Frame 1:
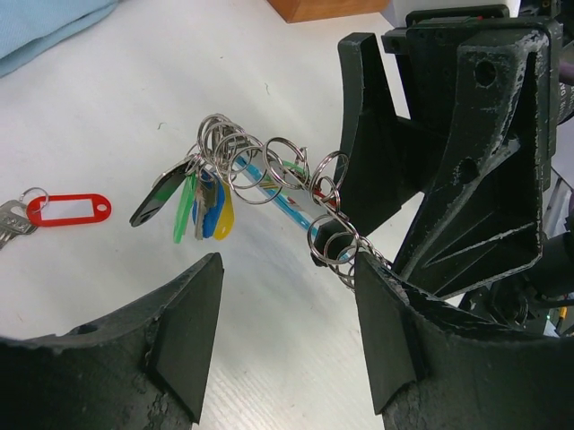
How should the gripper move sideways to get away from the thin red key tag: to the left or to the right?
Right.
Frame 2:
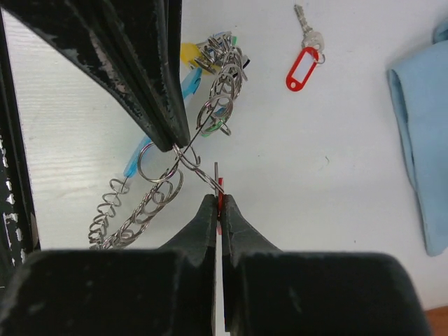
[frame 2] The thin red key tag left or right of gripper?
Right.
